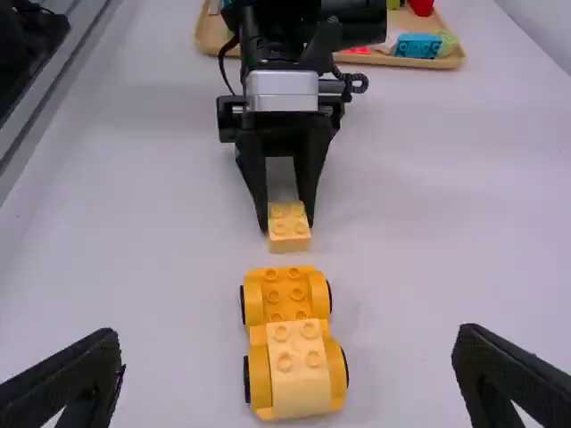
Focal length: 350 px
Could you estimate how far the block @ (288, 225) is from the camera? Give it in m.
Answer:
0.278m
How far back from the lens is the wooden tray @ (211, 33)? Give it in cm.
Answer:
49.1cm
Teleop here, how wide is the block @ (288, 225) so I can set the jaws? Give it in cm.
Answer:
3.2cm
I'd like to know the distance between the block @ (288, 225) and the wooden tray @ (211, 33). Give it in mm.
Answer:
358mm
